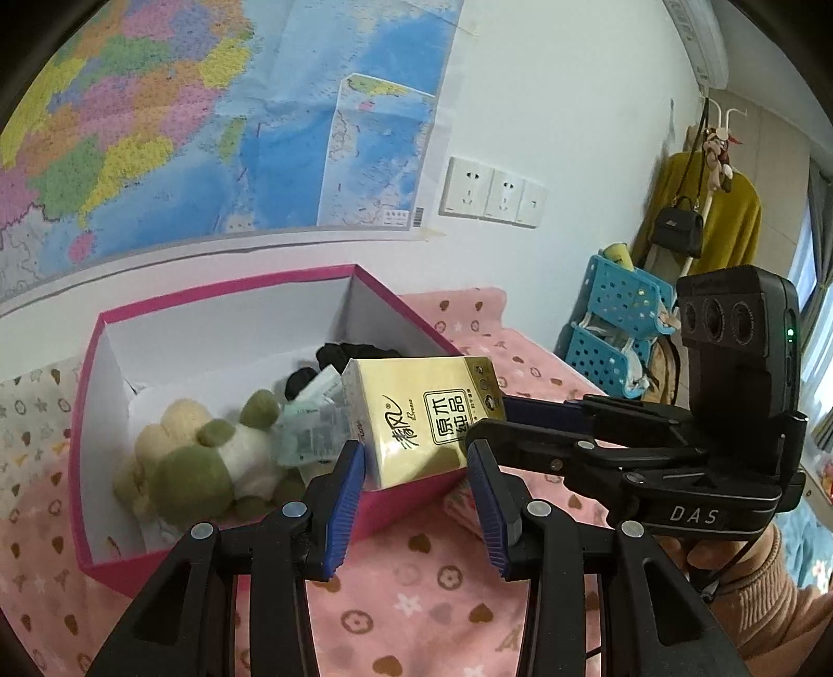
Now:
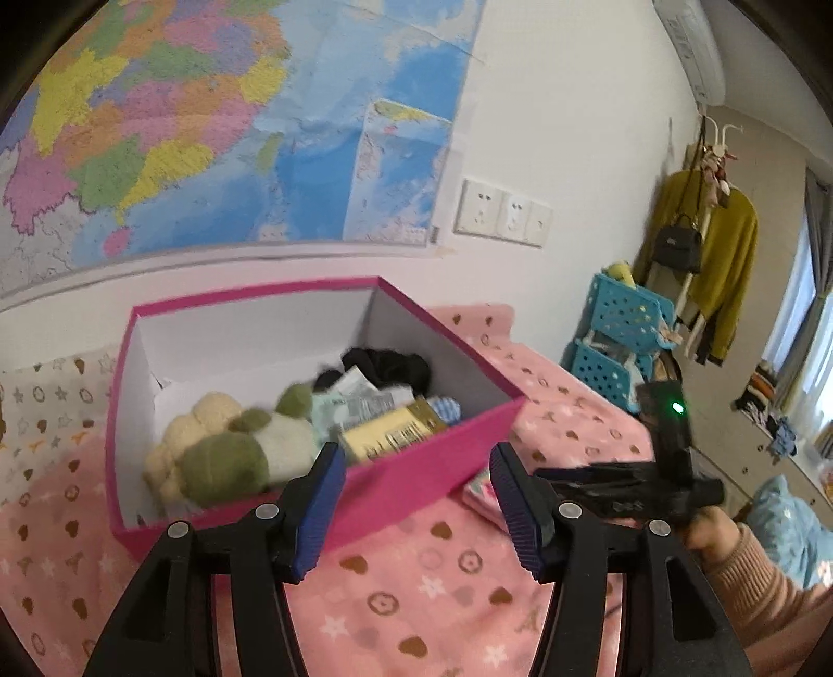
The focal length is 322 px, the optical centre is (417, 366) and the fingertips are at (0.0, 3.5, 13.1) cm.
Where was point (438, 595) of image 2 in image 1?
[414, 613]
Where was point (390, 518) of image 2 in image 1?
[366, 531]
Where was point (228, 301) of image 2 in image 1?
[197, 300]
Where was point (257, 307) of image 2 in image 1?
[226, 305]
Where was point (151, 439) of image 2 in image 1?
[125, 449]
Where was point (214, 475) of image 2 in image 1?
[182, 491]
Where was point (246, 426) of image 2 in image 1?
[210, 440]
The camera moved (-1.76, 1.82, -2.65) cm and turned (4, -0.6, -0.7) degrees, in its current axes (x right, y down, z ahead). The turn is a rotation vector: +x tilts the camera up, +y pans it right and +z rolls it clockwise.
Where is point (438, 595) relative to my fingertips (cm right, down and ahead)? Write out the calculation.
Same point in image 1: (414, 613)
Lens distortion: too large to triangulate
Depth by eye ≈ 19.2 cm
Right of the camera ≈ 1.5 cm
Down from the camera ≈ 16.8 cm
From the fingertips = (right, down, depth) − fingertips = (1.5, 16.8, 19.2) − (0.0, 3.5, 13.1) = (1.5, 13.3, 6.1) cm
Between the fingers? no
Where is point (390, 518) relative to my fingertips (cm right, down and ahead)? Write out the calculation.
Same point in image 1: (366, 531)
Lens distortion: too large to triangulate
Depth by eye ≈ 22.7 cm
Right of the camera ≈ -2.1 cm
Down from the camera ≈ 11.7 cm
From the fingertips = (right, down, depth) − fingertips = (-2.1, 11.7, 22.7) − (0.0, 3.5, 13.1) = (-2.1, 8.2, 9.6) cm
Between the fingers? no
